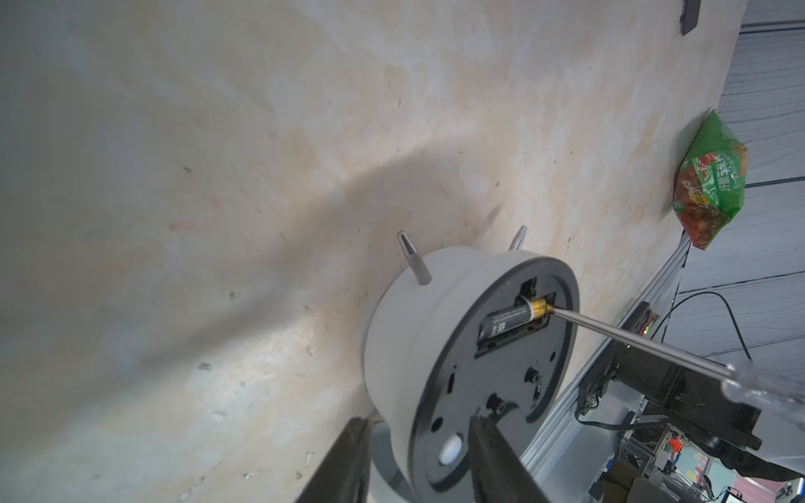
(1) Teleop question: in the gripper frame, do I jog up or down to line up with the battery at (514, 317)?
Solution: Up
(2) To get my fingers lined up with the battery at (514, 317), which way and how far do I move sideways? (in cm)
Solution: Right: 4.0 cm
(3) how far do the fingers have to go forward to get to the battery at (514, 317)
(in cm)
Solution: 2.7 cm
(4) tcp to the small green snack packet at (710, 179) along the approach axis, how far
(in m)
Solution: 0.261 m
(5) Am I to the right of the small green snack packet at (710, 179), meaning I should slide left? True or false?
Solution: False
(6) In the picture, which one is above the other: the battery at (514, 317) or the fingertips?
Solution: The battery at (514, 317)
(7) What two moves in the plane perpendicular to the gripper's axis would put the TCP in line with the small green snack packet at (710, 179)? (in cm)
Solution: Right: 33.8 cm and up: 2.6 cm
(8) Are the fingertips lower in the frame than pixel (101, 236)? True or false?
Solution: True
